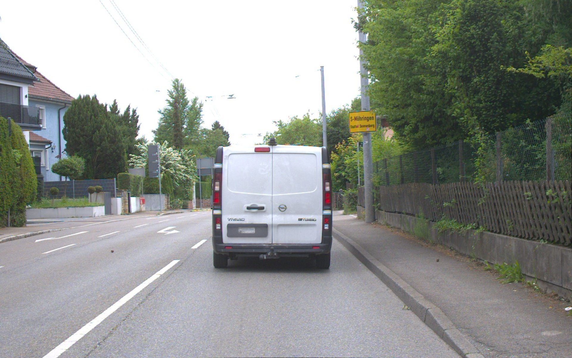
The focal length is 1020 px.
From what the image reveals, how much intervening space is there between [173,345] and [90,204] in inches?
1766

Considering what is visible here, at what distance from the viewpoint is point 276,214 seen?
1489 centimetres

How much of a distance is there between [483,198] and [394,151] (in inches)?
604

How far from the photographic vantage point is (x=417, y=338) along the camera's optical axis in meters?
9.48

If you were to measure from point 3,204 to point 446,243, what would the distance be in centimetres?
1881

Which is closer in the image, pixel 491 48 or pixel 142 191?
pixel 491 48

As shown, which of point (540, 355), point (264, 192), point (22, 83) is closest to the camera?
point (540, 355)

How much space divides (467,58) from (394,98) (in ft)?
14.3

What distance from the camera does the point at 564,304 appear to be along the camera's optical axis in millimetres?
10306

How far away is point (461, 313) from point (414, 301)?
4.56 ft

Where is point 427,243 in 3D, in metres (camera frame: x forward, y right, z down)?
(19.27, 2.70, 1.27)

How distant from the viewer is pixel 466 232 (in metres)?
15.9

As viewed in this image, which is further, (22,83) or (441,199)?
(22,83)

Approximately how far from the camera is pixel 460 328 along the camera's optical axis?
9408mm

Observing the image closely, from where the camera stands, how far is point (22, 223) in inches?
1386

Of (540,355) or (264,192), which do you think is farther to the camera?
(264,192)

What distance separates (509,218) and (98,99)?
53.7 metres

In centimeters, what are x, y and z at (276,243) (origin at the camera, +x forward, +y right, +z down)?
(1488, -11, 99)

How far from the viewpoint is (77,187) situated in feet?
191

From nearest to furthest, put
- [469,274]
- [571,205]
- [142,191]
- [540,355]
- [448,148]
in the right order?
[540,355] < [571,205] < [469,274] < [448,148] < [142,191]

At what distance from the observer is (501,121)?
1517 cm

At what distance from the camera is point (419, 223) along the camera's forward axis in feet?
71.3

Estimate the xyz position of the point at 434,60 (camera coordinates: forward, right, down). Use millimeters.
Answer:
(16824, 2475, -1878)
